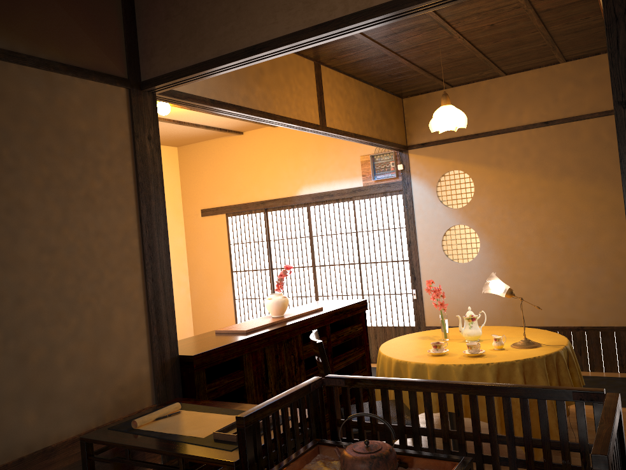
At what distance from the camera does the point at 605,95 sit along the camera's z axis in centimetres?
535

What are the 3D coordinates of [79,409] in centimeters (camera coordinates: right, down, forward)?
(-108, 80, 263)

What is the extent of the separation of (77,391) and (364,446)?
1438 mm

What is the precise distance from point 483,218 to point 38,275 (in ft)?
15.2

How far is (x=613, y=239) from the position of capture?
17.6ft

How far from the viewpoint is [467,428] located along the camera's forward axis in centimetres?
433

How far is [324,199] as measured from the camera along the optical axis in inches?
275

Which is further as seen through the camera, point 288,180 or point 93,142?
point 288,180

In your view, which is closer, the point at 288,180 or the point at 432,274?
the point at 432,274

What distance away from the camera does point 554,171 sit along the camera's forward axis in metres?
5.61

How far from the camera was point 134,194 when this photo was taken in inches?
118

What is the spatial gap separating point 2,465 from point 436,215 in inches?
192

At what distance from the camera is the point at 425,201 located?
6.32 meters

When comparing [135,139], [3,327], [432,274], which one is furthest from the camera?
[432,274]

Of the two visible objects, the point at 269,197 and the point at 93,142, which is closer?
the point at 93,142

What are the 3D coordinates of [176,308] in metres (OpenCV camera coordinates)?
(-1.93, 1.04, 7.99)

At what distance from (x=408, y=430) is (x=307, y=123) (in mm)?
2850

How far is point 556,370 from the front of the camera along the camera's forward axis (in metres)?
3.56

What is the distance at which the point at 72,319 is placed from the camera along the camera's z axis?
2633 millimetres

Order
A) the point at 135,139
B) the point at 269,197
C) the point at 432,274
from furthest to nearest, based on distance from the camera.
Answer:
the point at 269,197 > the point at 432,274 > the point at 135,139

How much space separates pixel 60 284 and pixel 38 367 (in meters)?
0.37

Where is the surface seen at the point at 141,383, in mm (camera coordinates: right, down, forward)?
(-888, 769, 2946)

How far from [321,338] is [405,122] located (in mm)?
3102
